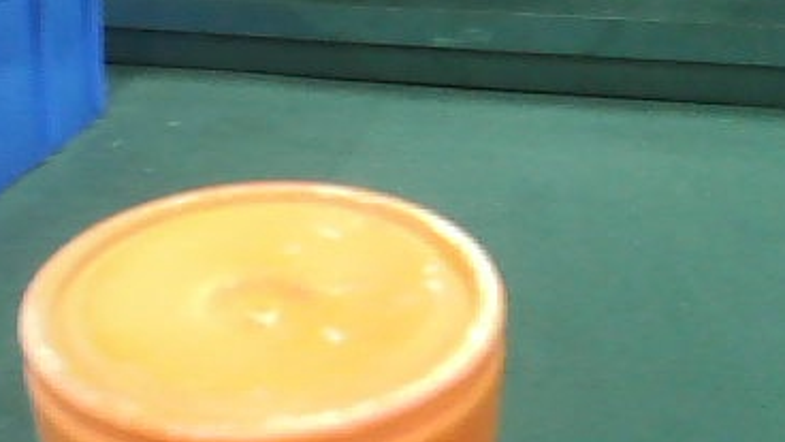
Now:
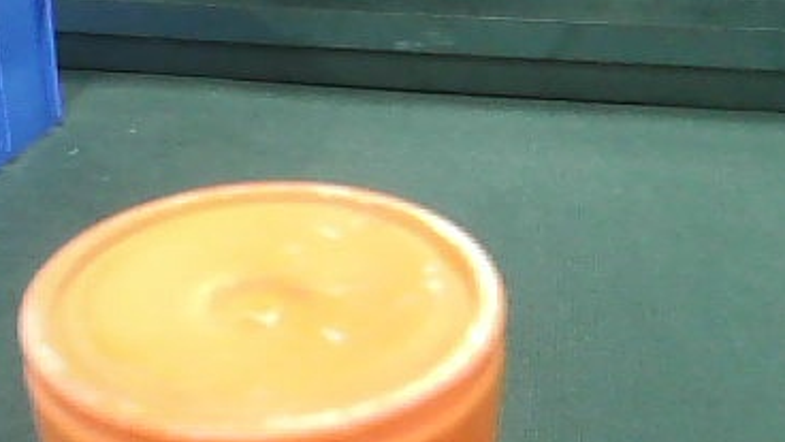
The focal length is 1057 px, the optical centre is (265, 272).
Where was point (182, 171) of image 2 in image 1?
[222, 163]
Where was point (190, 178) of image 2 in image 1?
[231, 169]
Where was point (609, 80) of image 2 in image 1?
[645, 77]
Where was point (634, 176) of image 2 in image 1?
[670, 171]
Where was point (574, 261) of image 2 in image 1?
[611, 253]
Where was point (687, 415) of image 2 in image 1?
[722, 402]
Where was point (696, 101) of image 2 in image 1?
[733, 98]
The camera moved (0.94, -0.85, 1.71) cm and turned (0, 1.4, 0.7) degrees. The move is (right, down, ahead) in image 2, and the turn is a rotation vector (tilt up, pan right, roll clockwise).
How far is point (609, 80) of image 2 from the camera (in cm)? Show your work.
Same point in image 1: (645, 77)
Lens distortion: small
Corrected for the turn = (645, 77) rotated by (0, -1.4, -0.7) degrees = (614, 74)
Parallax in y = 74 − 80 = -6 px, too small to triangulate
Depth by eye ≈ 101.3 cm
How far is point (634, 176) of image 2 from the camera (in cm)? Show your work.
Same point in image 1: (670, 171)
Lens distortion: small
Corrected for the turn = (670, 171) rotated by (0, -1.4, -0.7) degrees = (639, 167)
Parallax in y = 167 − 176 = -9 px, too small to triangulate
Depth by eye ≈ 86.6 cm
